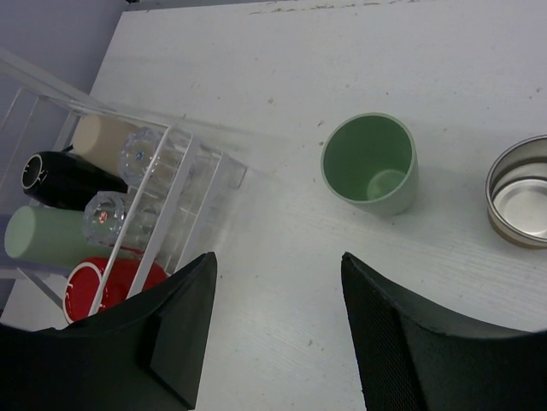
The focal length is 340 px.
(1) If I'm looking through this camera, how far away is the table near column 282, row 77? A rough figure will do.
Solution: 47 cm.
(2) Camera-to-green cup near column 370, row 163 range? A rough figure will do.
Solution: 35 cm.
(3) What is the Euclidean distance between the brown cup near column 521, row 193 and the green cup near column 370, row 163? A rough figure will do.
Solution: 14 cm.
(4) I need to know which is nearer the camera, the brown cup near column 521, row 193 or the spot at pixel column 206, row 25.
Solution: The brown cup near column 521, row 193.
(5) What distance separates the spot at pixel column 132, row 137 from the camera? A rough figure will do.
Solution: 38 cm.
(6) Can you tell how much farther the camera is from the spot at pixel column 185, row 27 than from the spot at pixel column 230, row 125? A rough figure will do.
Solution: 10 cm.
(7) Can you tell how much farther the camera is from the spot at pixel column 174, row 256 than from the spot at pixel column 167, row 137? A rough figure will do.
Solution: 15 cm.
